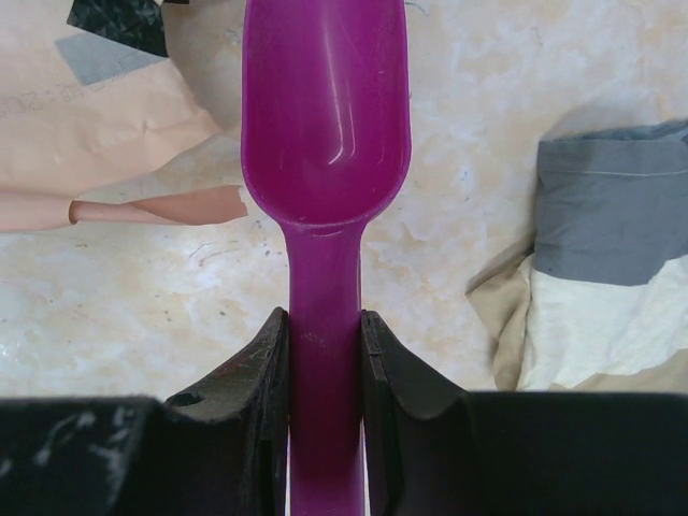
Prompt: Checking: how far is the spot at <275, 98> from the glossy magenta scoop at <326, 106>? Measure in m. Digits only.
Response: 0.018

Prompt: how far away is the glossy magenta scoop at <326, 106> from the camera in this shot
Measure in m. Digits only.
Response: 0.144

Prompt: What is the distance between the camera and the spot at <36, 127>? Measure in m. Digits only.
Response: 0.151

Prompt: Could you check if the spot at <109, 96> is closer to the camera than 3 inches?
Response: no

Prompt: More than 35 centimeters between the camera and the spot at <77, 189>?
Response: no

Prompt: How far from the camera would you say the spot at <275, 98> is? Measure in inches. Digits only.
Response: 5.7

